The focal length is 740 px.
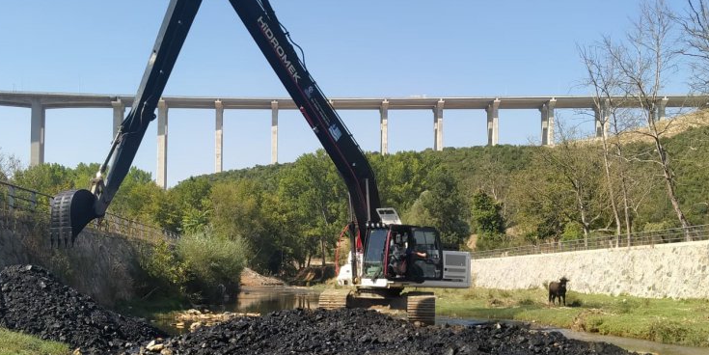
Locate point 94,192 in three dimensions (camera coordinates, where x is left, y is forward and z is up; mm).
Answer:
(7765, 22009, -446)

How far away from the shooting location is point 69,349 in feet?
56.9

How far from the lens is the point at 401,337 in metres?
17.6

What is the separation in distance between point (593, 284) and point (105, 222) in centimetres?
2482

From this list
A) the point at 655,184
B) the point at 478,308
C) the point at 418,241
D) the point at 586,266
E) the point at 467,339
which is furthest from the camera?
the point at 655,184

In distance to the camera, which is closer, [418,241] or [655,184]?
[418,241]

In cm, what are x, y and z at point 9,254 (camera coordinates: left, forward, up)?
(1059, 2260, -235)

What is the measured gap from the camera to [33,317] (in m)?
18.4

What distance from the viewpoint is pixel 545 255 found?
4735cm

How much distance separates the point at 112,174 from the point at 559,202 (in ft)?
145

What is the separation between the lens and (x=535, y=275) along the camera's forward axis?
47758mm

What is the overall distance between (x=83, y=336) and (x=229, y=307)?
68.0 feet

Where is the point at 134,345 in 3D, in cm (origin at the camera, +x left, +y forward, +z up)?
(551, 1844, -422)

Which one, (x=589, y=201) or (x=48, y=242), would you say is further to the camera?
(x=589, y=201)

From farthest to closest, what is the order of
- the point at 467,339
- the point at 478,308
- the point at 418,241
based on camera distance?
1. the point at 478,308
2. the point at 418,241
3. the point at 467,339

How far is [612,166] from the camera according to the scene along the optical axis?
2149 inches

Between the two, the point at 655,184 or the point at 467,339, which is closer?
the point at 467,339

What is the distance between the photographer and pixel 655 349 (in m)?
19.4

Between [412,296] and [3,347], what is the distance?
38.1ft

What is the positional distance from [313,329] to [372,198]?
714 centimetres

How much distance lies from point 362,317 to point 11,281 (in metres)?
9.47

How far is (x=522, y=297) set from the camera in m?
39.2

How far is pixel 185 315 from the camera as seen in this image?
98.2ft
